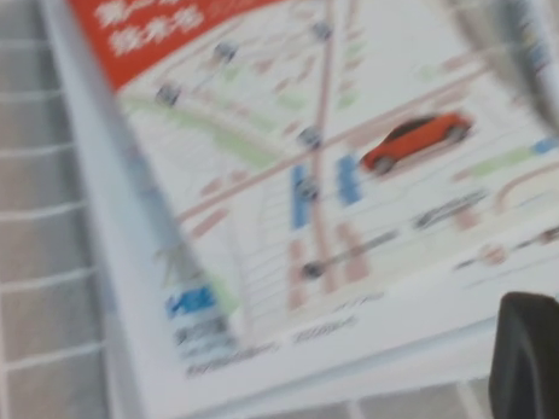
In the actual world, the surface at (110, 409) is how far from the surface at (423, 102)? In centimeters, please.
Estimated: 19.8 centimetres.
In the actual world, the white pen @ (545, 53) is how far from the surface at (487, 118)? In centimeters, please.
Estimated: 8.3 centimetres.
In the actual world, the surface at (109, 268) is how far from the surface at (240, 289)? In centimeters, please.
Estimated: 6.6 centimetres.
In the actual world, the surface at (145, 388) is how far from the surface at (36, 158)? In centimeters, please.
Estimated: 14.4 centimetres.
